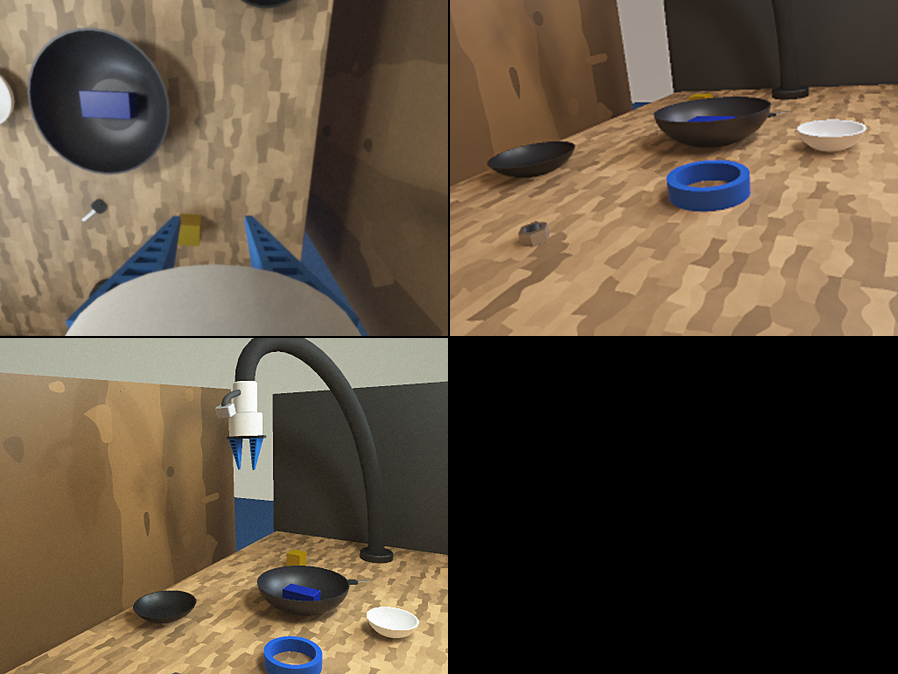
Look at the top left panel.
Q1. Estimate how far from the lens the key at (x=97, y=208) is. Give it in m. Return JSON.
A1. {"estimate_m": 0.443}

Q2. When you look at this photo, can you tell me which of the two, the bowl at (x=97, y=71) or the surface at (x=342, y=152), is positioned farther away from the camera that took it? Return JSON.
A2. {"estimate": "surface at (x=342, y=152)"}

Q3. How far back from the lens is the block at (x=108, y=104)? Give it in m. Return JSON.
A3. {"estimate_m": 0.355}

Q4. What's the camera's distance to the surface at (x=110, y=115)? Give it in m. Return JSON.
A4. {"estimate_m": 0.360}

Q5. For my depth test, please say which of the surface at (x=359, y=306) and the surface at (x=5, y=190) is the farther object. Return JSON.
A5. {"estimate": "surface at (x=359, y=306)"}

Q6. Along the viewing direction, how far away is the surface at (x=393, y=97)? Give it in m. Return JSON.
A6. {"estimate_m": 0.511}

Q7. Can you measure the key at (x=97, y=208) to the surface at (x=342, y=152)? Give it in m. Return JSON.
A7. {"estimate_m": 0.633}

